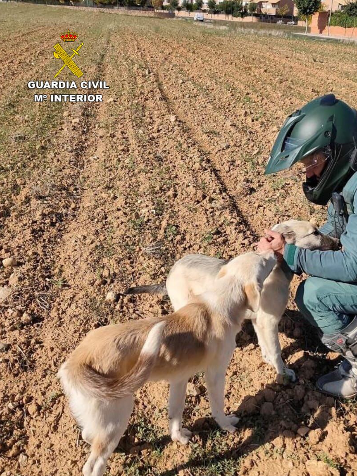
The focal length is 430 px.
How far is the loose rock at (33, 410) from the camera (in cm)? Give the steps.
Opposite edges: (33, 401), (33, 417)
True size: about 12.0 cm
Apparent size = 417 - 401 = 16 px
Distance from the camera = focal length * true size / apparent size = 430 * 12.0 / 16 = 322.5 cm
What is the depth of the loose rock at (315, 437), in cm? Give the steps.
Opposite edges: (314, 429), (314, 444)
True size: about 10.7 cm
Apparent size = 444 - 429 = 15 px
Distance from the camera = focal length * true size / apparent size = 430 * 10.7 / 15 = 306.7 cm
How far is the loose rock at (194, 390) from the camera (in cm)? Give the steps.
Opposite edges: (186, 390), (200, 390)
True size: about 11.5 cm
Apparent size = 200 - 186 = 14 px
Distance from the camera = focal length * true size / apparent size = 430 * 11.5 / 14 = 353.2 cm
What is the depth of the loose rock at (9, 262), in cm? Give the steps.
Opposite edges: (2, 262), (17, 261)
True size: about 16.8 cm
Apparent size = sqrt((17 - 2)^2 + (262 - 261)^2) = 15 px
Distance from the camera = focal length * true size / apparent size = 430 * 16.8 / 15 = 481.6 cm
